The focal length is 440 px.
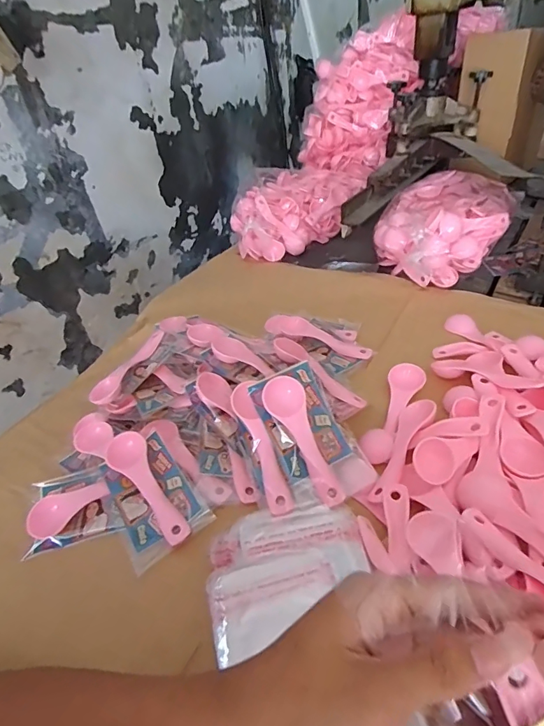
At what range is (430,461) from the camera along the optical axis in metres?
0.35

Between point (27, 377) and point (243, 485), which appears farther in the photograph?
point (27, 377)

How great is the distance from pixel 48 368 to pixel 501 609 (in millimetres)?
1042

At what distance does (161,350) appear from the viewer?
1.649 ft

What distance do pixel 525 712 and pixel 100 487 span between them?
1.097 feet

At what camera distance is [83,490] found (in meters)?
0.39

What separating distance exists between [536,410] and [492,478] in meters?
0.07

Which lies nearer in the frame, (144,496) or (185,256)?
(144,496)

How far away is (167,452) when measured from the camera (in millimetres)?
402

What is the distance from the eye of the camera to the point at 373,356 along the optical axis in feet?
1.60

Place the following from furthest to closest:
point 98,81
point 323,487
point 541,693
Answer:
point 98,81 → point 323,487 → point 541,693

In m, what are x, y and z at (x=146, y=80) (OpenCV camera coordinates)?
(-0.296, -0.665, 1.009)

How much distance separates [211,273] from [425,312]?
338mm

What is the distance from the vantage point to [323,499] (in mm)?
354

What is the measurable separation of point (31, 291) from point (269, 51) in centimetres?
100.5

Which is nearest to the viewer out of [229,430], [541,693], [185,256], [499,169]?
[541,693]

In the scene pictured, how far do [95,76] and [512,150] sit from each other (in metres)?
0.87

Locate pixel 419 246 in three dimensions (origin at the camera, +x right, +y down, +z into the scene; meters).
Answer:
(0.199, -0.156, 0.579)

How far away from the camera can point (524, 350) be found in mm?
440

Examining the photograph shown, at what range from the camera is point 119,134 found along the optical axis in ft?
3.29

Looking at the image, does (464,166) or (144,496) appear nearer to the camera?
(144,496)

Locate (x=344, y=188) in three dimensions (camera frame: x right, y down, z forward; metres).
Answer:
(0.131, -0.312, 0.770)

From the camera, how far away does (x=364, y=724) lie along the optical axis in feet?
0.56
